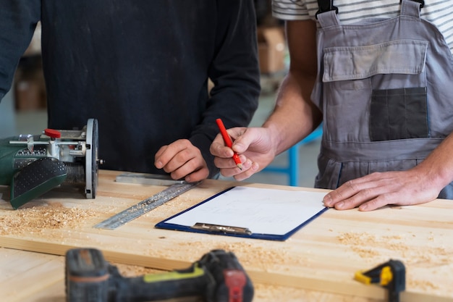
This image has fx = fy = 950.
Compute the depth of the metal ruler at pixel (145, 206) in camera coordinates. Tell me briefly. -> Somewhere near 1.71 metres.
Find the distance between the overall chest pocket at pixel (376, 91) and the clipboard clamp at pixel (221, 229). Tell me briefly. -> Around 0.49 metres, point to point.
Compute the norm of the vector from the clipboard at pixel (250, 214) to point (141, 94). Tell me briefly. -> 0.52 metres
Check which of the overall chest pocket at pixel (376, 91) and the clipboard clamp at pixel (221, 229) is farther from the camera. Tell me briefly. -> The overall chest pocket, it's more distant.
How much is the distance from the metal ruler at pixel (145, 206) to point (86, 157)? Tell me briefly. -> Just about 0.14 metres.
What's the depth of point (81, 255) in this frame? Tell me briefly. -> Somewhere near 1.29 metres.
Need depth of the clipboard at pixel (250, 214) from the camera. Tell me briefly. -> The depth is 1.65 metres.
Next: point (141, 94) or point (312, 218), which is closer to the camera? Tell me briefly. -> That would be point (312, 218).
